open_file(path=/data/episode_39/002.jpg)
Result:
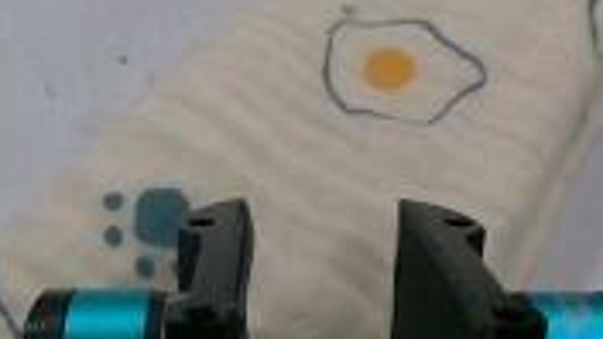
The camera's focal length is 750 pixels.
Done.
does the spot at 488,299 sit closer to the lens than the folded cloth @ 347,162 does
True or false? true
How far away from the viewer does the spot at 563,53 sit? Somewhere near 171mm.
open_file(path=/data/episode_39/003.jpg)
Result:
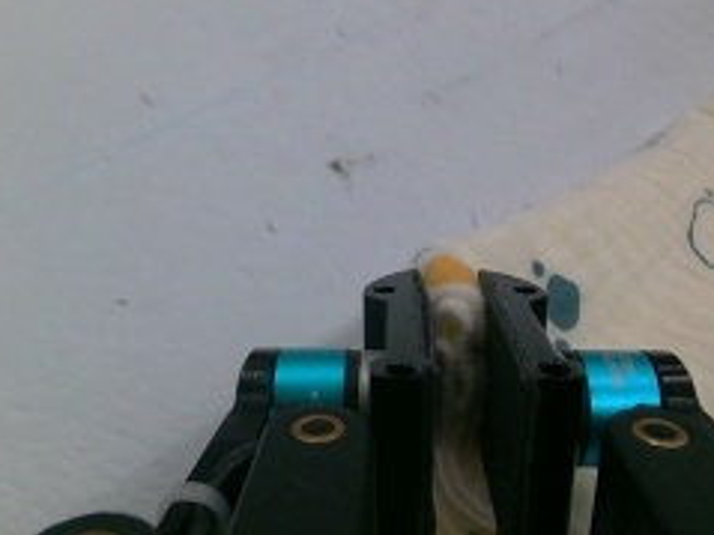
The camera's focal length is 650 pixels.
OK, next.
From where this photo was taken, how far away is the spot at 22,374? 136mm from the camera.
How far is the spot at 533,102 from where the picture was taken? About 200mm from the camera.
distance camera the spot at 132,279 It's roughly 151mm from the lens.
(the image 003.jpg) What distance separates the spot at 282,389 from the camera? Depth: 81mm.
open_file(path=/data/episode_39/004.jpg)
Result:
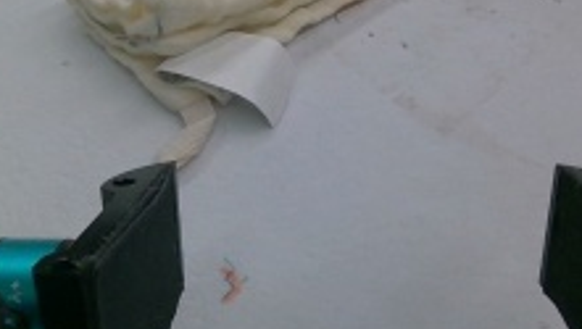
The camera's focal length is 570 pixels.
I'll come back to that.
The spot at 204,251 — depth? That's 168mm.
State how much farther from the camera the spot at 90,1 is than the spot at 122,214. It's 127mm farther away.
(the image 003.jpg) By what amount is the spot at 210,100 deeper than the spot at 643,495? Approximately 129mm.
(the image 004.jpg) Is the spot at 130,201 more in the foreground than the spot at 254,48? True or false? true
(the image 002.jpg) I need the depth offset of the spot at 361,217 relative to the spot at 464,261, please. About 32mm further away.
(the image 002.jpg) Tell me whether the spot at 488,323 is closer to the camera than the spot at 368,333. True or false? true
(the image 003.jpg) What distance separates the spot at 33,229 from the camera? Depth: 157mm.
